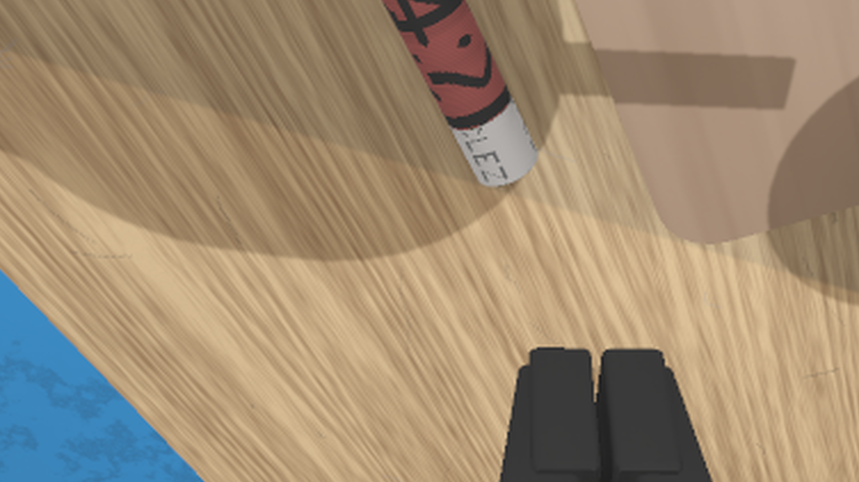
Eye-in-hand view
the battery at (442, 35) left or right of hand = Left
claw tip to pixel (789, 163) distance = 2.6 inches
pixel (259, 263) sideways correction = 2.2 inches left
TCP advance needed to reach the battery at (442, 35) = 1.9 inches
